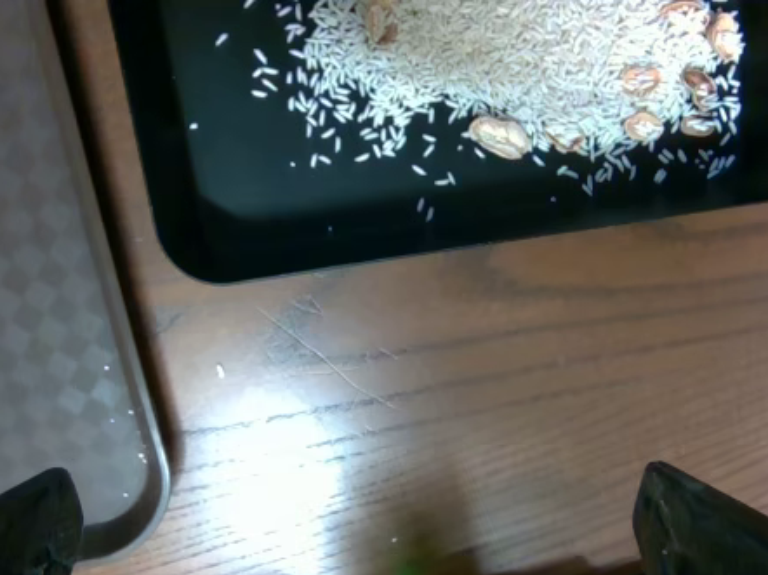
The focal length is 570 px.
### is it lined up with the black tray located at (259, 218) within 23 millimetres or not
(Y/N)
N

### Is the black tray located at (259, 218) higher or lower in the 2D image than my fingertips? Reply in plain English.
In the 2D image, the black tray located at (259, 218) appears higher than the fingertips.

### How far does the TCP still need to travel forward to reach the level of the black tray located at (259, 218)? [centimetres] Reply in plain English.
Along the tool axis, the black tray located at (259, 218) sits beyond the tool tip by 18.2 centimetres.

